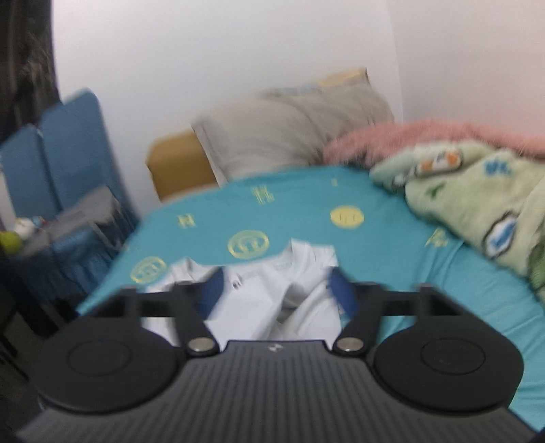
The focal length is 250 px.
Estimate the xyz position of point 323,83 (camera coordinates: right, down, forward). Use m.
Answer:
(0.169, -0.477, 0.843)

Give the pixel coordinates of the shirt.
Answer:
(273, 283)

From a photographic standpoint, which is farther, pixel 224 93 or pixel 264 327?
pixel 224 93

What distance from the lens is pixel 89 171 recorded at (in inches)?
34.84

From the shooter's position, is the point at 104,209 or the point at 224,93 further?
the point at 224,93

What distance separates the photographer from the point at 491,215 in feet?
0.983

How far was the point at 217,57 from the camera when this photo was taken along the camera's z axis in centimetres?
82.3

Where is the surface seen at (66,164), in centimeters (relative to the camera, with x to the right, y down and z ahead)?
(-95.6, -21.9, 84.1)

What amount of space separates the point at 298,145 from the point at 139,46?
0.776 meters

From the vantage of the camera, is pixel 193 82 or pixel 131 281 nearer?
pixel 131 281

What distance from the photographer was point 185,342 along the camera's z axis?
5.8cm

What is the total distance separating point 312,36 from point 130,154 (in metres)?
0.895

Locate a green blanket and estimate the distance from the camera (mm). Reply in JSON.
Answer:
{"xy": [477, 198], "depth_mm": 328}

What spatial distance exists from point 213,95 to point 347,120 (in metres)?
0.510

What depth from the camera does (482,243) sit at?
0.300m

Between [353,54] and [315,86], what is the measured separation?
26.3cm

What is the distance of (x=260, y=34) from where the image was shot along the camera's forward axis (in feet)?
2.641

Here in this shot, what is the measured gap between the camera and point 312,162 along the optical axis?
77.1 centimetres

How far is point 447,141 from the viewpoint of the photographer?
1.454 ft
